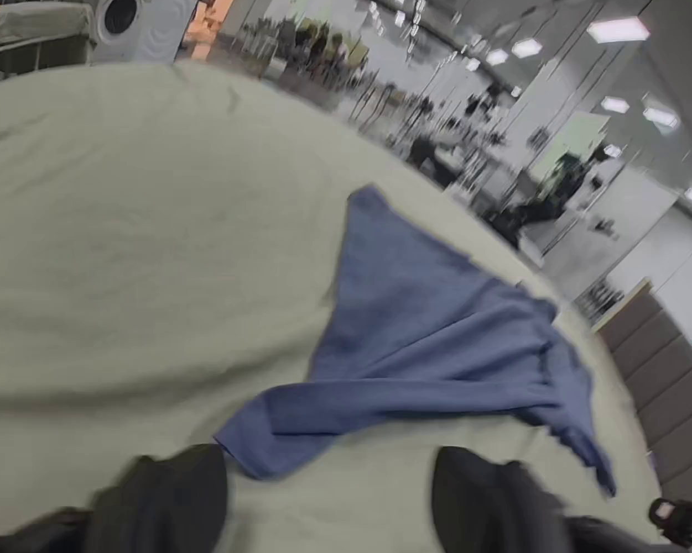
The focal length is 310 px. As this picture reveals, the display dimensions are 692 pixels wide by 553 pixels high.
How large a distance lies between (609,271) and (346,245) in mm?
3101

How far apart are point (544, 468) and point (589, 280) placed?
306.3 centimetres

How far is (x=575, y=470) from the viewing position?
30.1cm

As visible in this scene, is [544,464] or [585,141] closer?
[544,464]

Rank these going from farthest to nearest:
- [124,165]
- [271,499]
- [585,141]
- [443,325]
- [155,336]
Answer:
1. [585,141]
2. [443,325]
3. [124,165]
4. [155,336]
5. [271,499]

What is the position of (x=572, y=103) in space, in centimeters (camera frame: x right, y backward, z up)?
(435.7, -450.0, 347.9)

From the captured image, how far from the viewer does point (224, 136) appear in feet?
1.375

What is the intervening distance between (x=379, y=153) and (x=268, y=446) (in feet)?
2.945

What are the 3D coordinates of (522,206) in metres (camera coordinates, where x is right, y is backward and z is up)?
(1.602, -2.558, 0.674)

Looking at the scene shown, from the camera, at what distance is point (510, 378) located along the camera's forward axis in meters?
0.355

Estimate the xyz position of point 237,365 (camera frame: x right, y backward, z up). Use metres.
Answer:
(-0.067, -0.179, -0.054)

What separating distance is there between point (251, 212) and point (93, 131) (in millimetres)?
236

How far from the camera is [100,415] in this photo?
11.3 centimetres

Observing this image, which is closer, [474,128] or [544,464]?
[544,464]

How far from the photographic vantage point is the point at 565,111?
4619mm

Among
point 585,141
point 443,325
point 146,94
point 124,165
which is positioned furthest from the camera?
point 585,141

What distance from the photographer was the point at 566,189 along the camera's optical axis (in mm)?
2278

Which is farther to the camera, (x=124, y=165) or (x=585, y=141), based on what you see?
(x=585, y=141)

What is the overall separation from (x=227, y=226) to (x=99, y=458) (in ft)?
0.701

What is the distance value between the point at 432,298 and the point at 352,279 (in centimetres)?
12.2

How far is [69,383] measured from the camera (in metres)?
0.112

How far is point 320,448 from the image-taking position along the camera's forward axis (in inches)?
6.67

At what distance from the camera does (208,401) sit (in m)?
0.154
